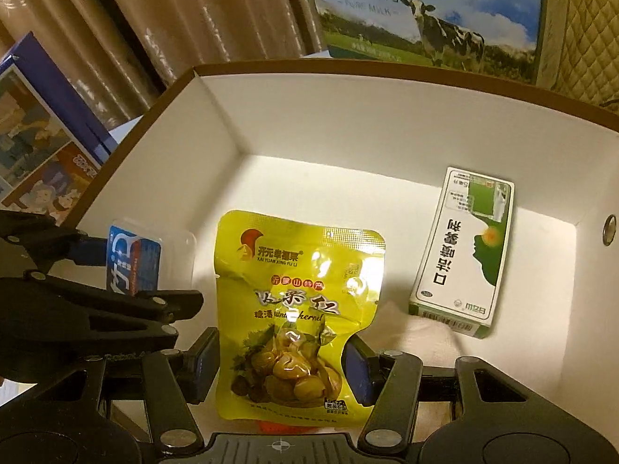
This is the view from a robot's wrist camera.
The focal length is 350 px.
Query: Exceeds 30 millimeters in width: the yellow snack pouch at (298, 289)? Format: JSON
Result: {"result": true}
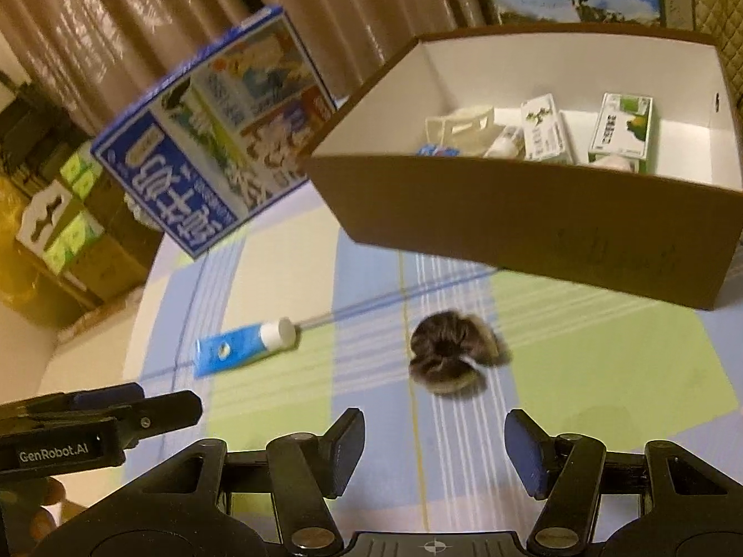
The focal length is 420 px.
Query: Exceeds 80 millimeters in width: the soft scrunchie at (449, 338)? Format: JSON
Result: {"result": false}
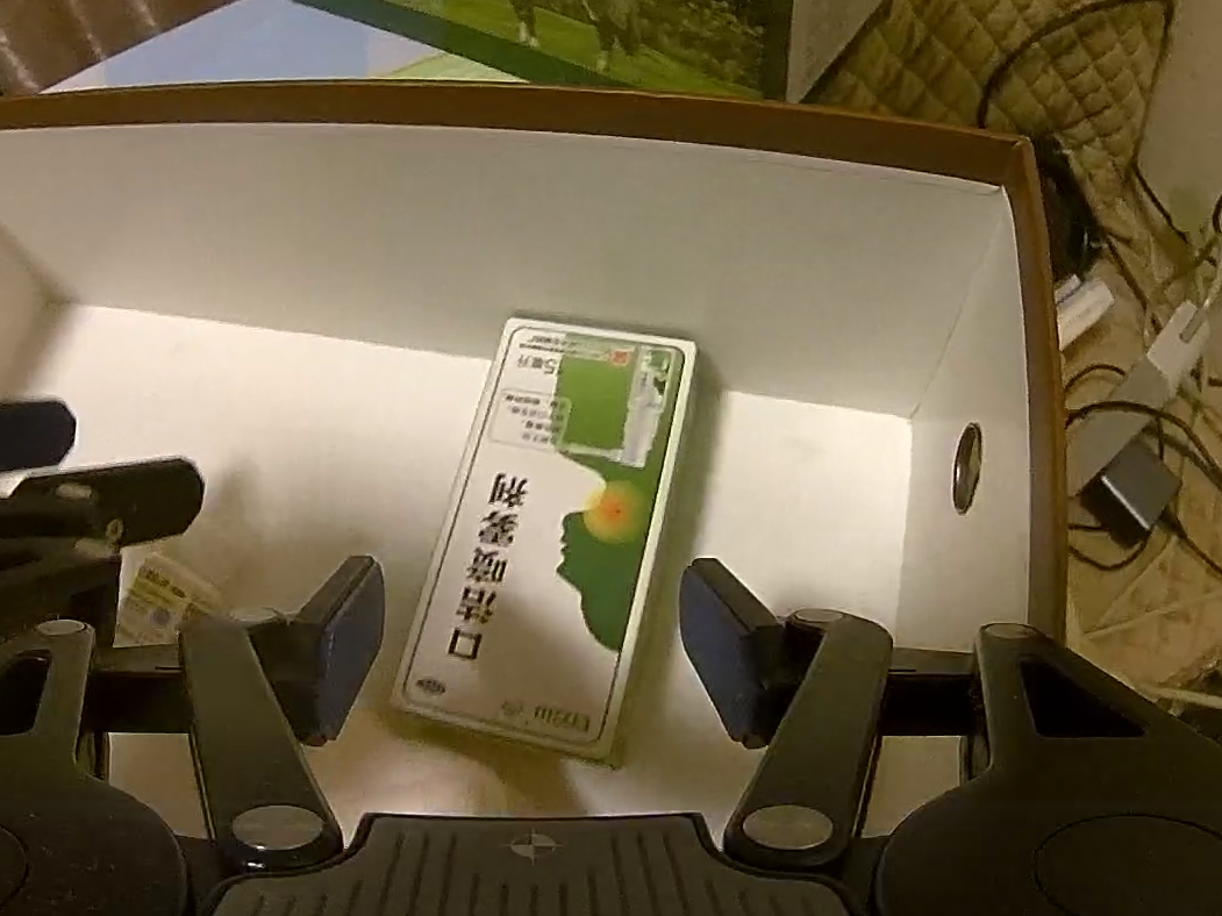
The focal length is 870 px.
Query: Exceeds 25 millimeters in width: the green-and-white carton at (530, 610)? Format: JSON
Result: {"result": true}
